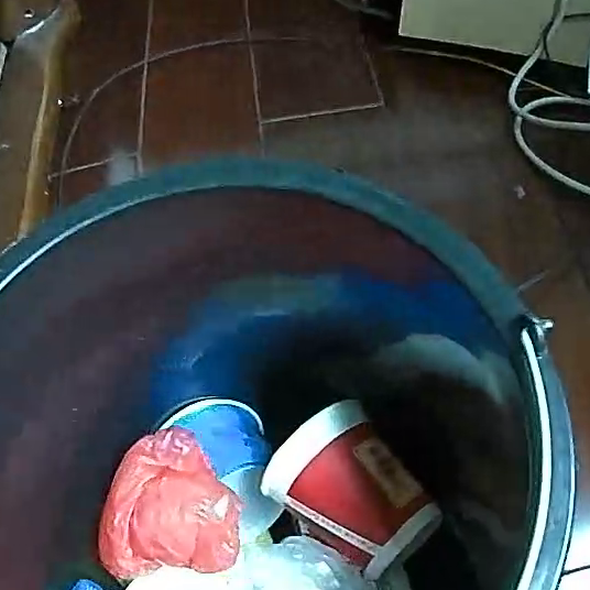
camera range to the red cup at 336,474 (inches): 13.5
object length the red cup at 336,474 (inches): 3.3
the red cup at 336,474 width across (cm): 5.8
